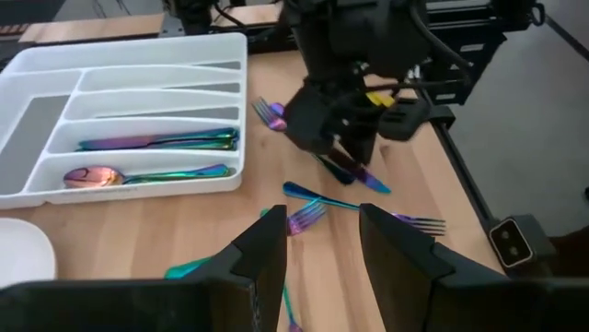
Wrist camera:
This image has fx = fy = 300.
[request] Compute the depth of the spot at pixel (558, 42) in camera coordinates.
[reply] 191.8 centimeters
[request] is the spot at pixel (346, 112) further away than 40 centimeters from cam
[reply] No
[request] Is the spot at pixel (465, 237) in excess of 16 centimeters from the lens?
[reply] Yes
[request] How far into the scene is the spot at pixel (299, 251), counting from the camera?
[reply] 35.1 centimeters
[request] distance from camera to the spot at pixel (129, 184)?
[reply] 35.8 centimeters
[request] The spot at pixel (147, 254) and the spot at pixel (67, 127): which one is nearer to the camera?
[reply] The spot at pixel (147, 254)
